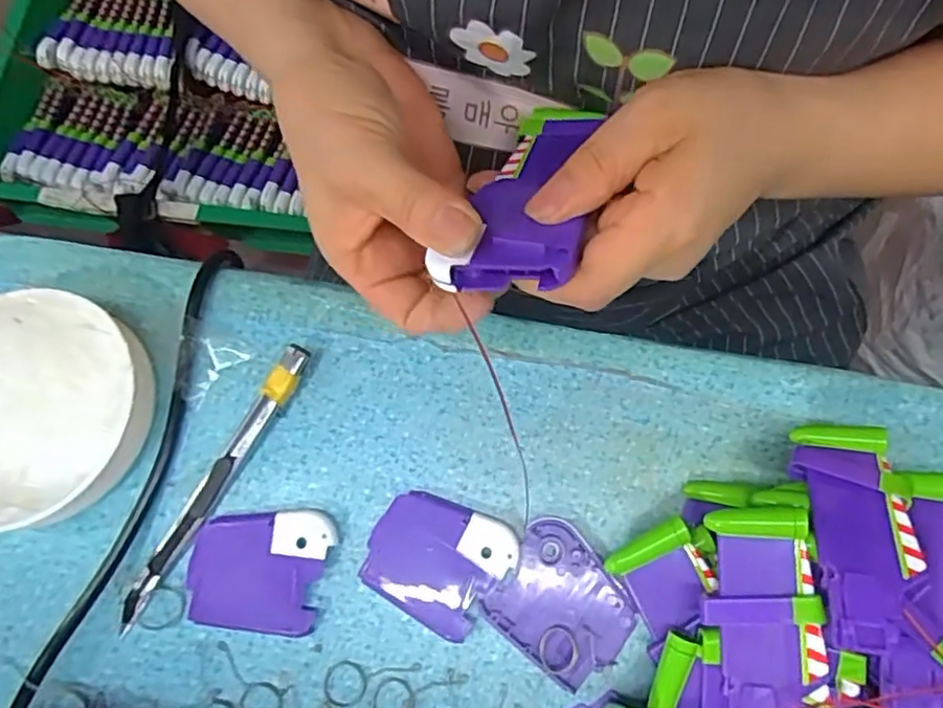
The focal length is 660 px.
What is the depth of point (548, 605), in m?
0.29
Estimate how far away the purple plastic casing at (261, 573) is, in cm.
29.4
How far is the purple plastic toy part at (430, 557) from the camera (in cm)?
29.5
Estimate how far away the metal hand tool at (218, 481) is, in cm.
30.1
